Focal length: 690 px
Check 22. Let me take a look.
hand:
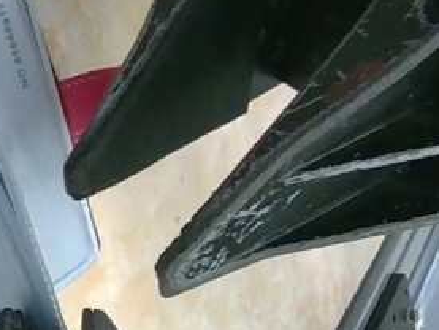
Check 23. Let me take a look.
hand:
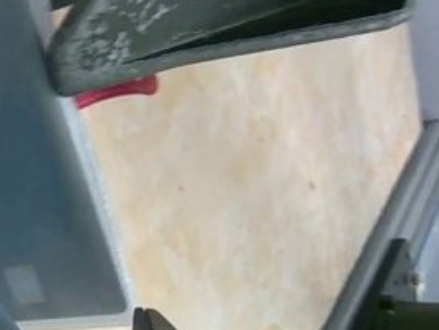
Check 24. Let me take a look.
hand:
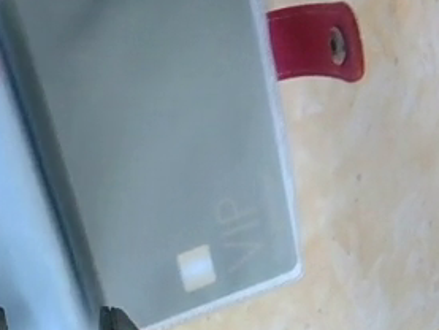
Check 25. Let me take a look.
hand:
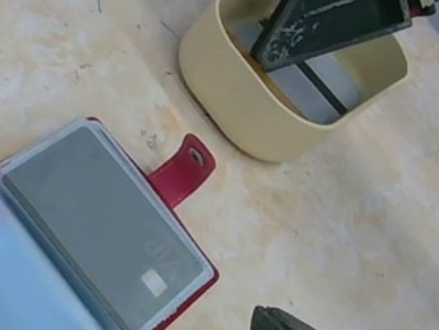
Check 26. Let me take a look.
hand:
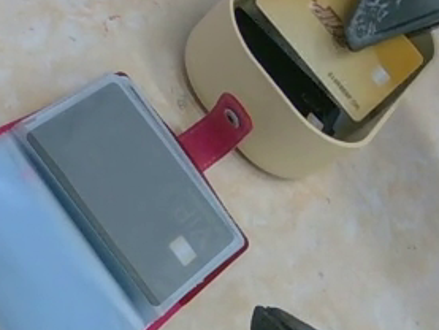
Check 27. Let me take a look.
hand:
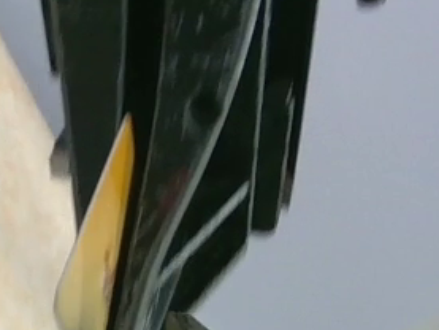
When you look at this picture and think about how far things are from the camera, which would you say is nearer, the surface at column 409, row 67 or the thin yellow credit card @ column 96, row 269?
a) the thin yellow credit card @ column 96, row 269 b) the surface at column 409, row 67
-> a
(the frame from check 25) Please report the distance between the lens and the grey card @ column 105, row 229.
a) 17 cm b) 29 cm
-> b
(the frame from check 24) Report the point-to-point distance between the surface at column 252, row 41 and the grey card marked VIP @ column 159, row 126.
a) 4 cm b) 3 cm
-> b
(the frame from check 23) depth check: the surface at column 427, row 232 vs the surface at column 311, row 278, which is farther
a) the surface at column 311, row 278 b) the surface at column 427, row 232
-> b
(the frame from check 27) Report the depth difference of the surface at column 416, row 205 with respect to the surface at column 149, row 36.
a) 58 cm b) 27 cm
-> a
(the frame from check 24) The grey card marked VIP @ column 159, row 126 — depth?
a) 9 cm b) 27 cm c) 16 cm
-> c
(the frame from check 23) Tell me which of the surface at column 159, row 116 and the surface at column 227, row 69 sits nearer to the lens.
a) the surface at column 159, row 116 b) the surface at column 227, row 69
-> a
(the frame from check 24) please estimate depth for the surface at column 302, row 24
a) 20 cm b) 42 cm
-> a
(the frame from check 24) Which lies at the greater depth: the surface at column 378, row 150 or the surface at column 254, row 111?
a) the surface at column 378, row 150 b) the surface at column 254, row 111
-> a
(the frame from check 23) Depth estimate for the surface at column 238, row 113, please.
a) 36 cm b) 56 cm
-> a
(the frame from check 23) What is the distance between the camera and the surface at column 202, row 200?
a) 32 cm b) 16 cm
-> a
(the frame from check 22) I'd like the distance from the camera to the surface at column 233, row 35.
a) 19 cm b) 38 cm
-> a
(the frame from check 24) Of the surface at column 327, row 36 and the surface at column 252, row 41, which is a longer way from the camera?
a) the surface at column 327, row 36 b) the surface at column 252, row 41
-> a
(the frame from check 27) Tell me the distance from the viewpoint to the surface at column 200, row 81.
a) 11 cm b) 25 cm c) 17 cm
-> c
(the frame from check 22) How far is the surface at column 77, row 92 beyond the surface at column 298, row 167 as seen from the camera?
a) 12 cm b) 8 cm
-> b
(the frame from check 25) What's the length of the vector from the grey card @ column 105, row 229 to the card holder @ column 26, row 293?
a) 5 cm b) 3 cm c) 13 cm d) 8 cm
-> a
